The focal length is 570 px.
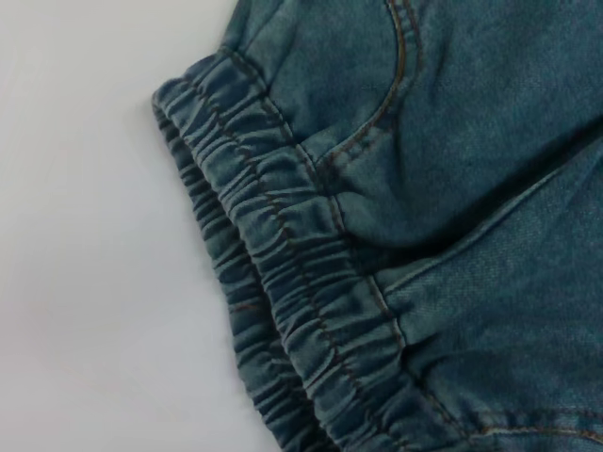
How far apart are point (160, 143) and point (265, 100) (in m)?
0.048

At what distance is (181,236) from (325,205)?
0.200ft

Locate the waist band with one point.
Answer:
[291,283]

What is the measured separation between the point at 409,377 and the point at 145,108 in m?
0.153

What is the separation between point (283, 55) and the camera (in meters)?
0.237

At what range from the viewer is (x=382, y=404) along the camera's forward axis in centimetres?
21.2

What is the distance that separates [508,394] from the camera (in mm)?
211

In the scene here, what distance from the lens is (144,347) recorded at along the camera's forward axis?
229 millimetres

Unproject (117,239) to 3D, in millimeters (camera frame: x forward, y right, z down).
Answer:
(236, -73, 5)

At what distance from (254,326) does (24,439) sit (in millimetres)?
100

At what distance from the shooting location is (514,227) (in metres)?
0.202

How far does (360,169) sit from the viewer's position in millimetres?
229

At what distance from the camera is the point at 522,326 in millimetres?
212

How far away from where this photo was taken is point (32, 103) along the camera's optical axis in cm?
24.9

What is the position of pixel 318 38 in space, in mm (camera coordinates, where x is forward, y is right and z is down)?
(240, 10, -79)
